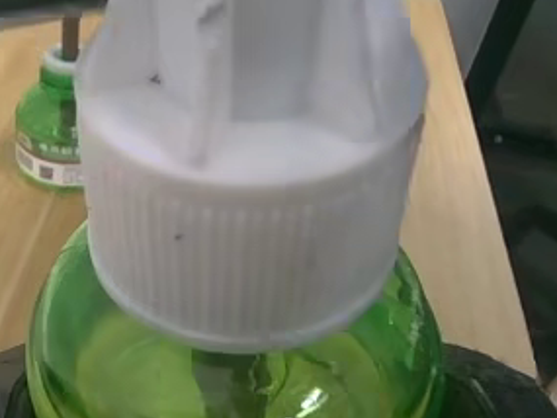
point (337, 167) camera depth: 55 millimeters.
estimated depth of point (182, 229): 56 millimeters.
point (26, 362) depth from viewpoint: 75 millimeters.
point (10, 190) distance from lens: 290 millimeters.
farther of point (12, 307) and point (167, 305): Point (12, 307).
depth at point (38, 102): 287 millimeters.
range point (38, 102) to point (182, 229): 250 millimeters.
